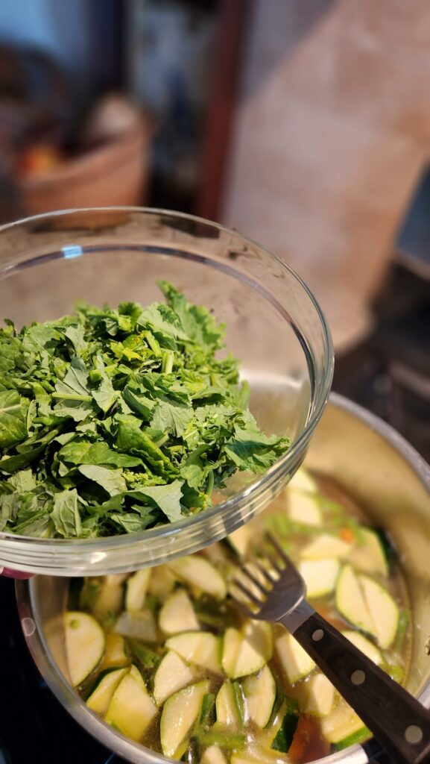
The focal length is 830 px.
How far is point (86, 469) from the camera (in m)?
0.463
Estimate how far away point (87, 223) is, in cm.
60.3
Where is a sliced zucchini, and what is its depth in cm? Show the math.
Position in the image: (83, 644)
Edge pixels: (81, 612), (83, 680)
Apparent size = sqrt((83 - 81)^2 + (680 - 612)^2) = 68 px
True size: about 4.4 cm
Distance = focal length * true size / apparent size = 830 * 4.4 / 68 = 53.7 cm
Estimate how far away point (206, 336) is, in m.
0.564
